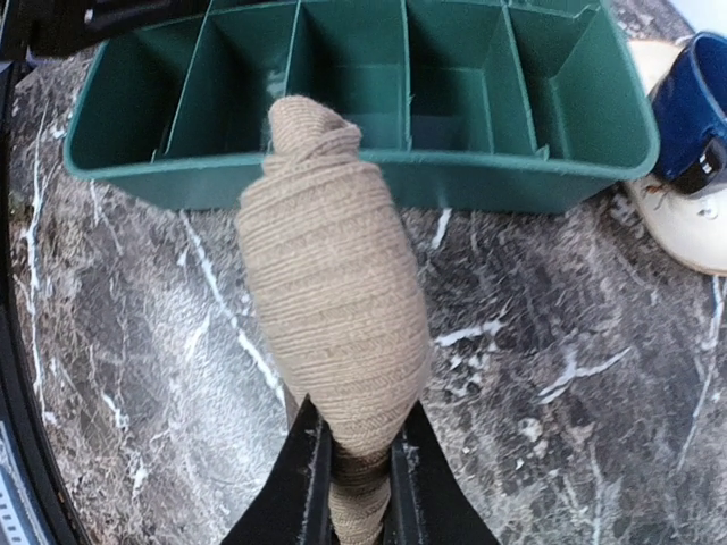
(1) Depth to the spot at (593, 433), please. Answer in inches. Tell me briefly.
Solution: Around 7.7 in.
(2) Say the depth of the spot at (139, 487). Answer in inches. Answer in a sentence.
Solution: I'd say 8.3 in.
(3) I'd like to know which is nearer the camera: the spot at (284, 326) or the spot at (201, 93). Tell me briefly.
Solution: The spot at (284, 326), I think.
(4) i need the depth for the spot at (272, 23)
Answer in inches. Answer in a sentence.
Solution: The camera is 8.0 in from the spot at (272, 23).
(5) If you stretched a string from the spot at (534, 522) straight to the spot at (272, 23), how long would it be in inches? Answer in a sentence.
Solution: I get 13.8 in.
